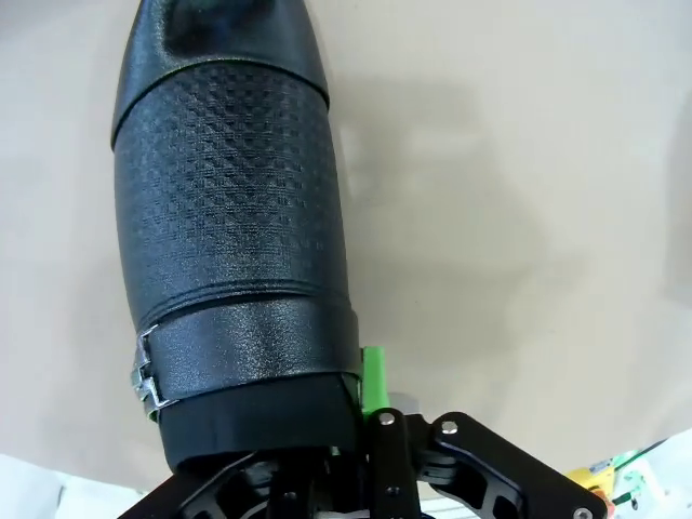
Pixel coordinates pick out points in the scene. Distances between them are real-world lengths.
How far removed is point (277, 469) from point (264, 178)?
8.0 centimetres

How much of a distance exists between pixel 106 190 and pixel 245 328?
0.431ft

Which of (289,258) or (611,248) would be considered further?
(611,248)

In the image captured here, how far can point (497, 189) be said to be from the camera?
17.2 cm

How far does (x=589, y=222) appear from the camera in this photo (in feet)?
0.579

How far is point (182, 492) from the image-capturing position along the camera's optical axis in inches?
3.09

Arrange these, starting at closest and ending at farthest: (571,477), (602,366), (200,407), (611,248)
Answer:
(200,407) → (611,248) → (602,366) → (571,477)

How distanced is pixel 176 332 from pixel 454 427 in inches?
3.13

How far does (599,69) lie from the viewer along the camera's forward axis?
150mm

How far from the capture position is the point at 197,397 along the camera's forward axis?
0.308ft

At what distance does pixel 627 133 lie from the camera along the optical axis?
160mm

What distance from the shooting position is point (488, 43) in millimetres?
149

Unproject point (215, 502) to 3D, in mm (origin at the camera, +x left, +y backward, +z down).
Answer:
(34, -83, 60)

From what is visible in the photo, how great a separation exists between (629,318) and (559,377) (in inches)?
2.30

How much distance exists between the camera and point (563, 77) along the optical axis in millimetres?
153

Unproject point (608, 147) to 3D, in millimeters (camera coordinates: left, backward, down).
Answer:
(-133, -163, -61)

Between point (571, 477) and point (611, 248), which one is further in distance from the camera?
point (571, 477)

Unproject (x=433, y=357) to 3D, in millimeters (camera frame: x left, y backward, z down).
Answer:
(-45, -201, 48)

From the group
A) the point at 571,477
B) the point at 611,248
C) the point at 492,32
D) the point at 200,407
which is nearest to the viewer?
the point at 200,407

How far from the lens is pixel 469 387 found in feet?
0.683

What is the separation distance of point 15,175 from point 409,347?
0.246 metres

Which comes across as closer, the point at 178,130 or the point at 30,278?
the point at 178,130

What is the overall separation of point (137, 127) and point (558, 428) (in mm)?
286
